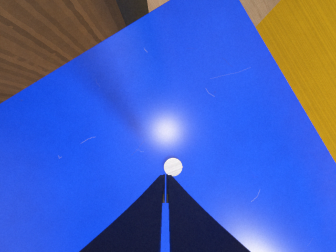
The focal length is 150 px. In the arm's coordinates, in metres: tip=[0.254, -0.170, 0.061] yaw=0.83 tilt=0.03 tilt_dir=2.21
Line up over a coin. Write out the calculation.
Coin: pixel (172, 166)
Spot straight below the gripper: (165, 169)
Gap right in the picture: about 0.009 m
Gap up in the picture: about 0.004 m
Picture right, in the arm's axes = (cos(yaw), sin(yaw)) = (cos(0.83), sin(0.83)) = (0.675, 0.738)
Picture up, in the arm's axes = (-sin(yaw), cos(yaw)) = (-0.738, 0.675)
Move = gap right * picture right + gap up * picture up = 0.009 * (0.675, 0.738) + 0.004 * (-0.738, 0.675) = (0.003, 0.009) m
Target = tip + move = (0.254, -0.170) + (0.003, 0.009) = (0.257, -0.161) m
Length of the move = sqrt(0.003^2 + 0.009^2) = 0.009 m
Lined up before the move (within 0.02 m)? 0.009 < 0.02, so yes
